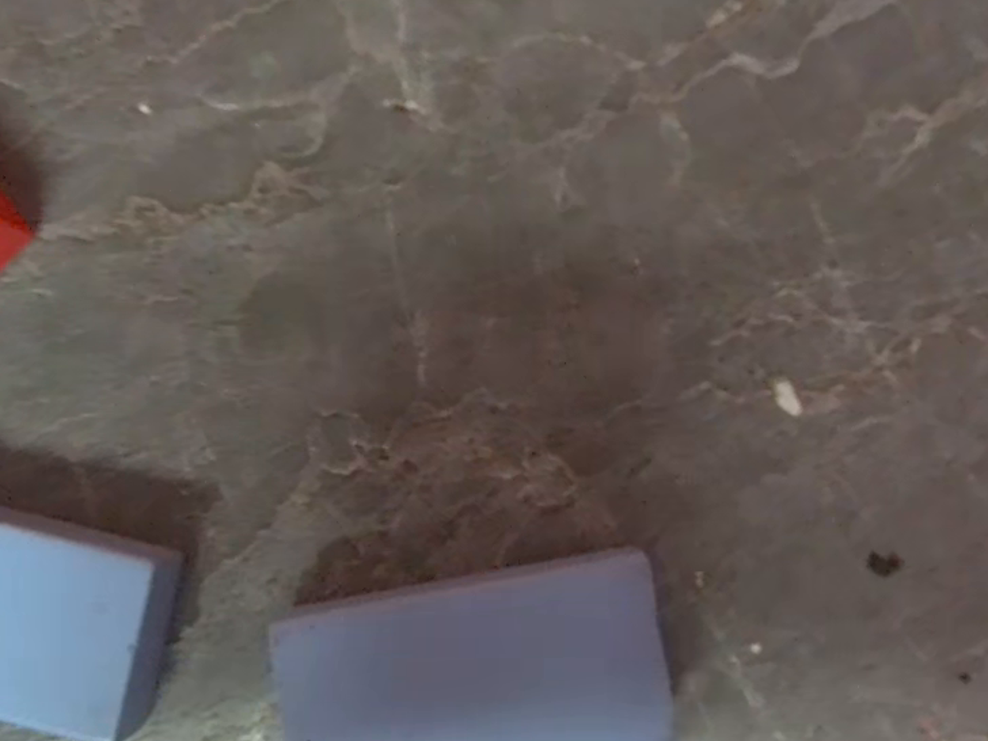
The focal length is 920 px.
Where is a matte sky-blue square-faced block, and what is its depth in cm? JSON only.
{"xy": [445, 687], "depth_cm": 14.3}
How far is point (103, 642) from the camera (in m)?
0.143
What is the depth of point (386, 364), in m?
0.158
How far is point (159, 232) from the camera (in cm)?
16.0
